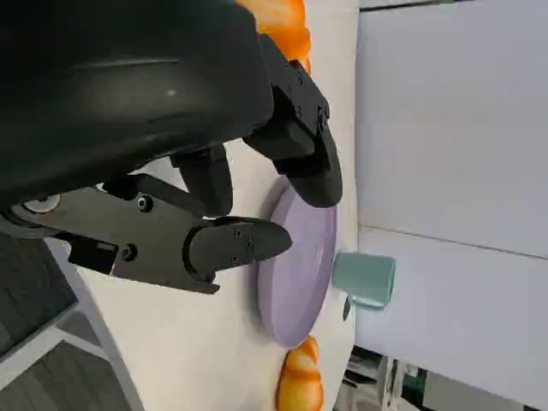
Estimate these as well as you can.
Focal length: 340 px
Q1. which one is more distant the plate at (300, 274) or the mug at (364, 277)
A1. mug

